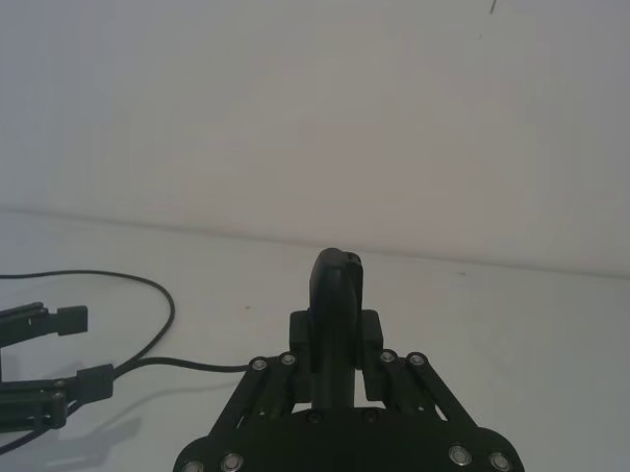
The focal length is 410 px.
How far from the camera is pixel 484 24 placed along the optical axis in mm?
457

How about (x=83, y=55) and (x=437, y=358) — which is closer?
(x=437, y=358)

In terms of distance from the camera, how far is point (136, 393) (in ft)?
1.106

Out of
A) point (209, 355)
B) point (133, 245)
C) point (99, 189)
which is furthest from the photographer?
point (99, 189)

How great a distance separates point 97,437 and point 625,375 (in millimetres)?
455

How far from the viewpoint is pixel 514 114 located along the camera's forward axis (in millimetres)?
492

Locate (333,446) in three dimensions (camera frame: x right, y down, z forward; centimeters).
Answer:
(0.5, 5.3, 10.2)

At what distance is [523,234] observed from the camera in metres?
0.556

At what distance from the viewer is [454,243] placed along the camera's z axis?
0.580 metres

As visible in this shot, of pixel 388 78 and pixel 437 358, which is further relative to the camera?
pixel 388 78

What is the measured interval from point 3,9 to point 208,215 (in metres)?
0.381

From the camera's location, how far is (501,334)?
1.375ft

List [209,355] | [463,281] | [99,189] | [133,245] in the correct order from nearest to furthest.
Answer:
1. [209,355]
2. [463,281]
3. [133,245]
4. [99,189]

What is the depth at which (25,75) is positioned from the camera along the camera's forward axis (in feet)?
1.929

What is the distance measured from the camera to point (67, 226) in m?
0.616

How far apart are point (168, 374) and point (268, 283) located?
6.75 inches

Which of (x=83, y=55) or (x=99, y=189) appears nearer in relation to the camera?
(x=83, y=55)

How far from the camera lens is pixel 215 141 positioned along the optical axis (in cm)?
58.0

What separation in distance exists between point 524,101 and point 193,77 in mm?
419

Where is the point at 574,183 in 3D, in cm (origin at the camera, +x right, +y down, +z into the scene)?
(33.0, -6.6, 51.5)

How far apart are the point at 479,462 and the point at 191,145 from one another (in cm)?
56.9

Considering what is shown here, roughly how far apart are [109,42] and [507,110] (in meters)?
0.520

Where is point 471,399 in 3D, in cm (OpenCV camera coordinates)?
(13.1, 13.7, 33.9)
